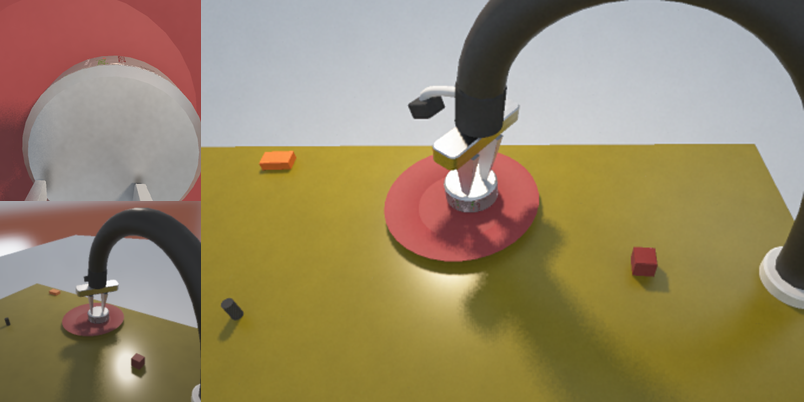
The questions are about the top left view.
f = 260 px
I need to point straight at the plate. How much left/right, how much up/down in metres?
left: 0.019 and up: 0.065
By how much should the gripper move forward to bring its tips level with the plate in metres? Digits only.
0.047
